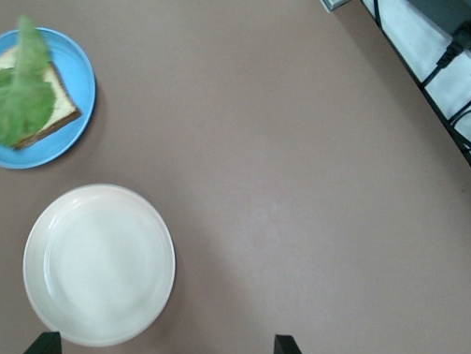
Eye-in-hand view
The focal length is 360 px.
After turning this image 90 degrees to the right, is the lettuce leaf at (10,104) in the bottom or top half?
top
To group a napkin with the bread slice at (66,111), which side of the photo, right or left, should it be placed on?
left
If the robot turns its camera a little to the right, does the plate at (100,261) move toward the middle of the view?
no
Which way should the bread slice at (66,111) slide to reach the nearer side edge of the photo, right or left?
left
